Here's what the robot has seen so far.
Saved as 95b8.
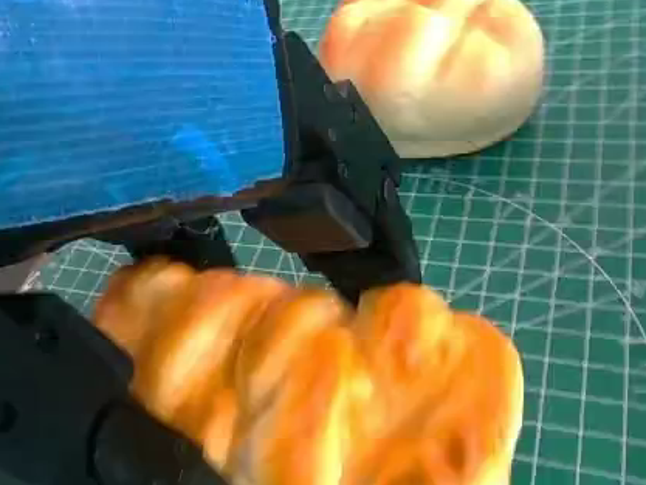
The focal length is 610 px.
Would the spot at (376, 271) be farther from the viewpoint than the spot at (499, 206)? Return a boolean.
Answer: false
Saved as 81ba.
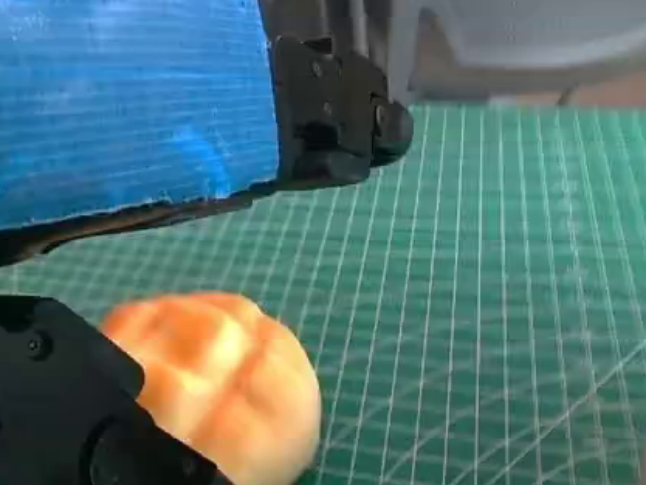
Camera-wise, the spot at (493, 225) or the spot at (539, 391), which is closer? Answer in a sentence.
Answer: The spot at (539, 391) is in front.
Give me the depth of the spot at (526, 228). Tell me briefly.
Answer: 268 millimeters.
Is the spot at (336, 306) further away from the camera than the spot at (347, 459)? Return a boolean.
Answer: true
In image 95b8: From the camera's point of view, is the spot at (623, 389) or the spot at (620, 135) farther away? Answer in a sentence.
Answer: The spot at (620, 135) is the farther one.
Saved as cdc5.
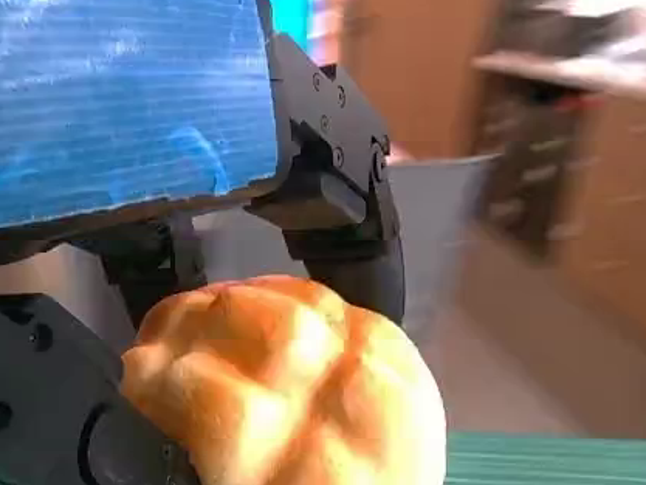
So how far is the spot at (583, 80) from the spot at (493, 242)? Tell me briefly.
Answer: 830 millimeters
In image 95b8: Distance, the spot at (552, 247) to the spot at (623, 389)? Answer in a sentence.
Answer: My estimate is 48 millimeters.
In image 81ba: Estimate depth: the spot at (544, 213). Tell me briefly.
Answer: About 275 millimeters.
